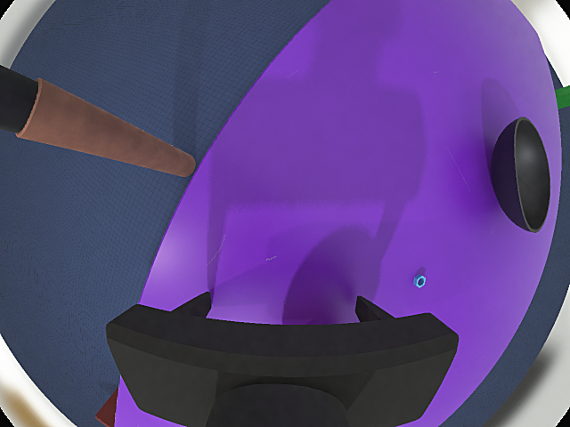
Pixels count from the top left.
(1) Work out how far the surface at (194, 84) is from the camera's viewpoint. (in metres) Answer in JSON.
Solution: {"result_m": 0.732}
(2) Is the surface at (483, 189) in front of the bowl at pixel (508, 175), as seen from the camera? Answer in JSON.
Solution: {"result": false}
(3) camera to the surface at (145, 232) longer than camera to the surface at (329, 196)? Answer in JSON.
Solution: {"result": true}
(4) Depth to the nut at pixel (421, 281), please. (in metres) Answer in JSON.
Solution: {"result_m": 0.151}
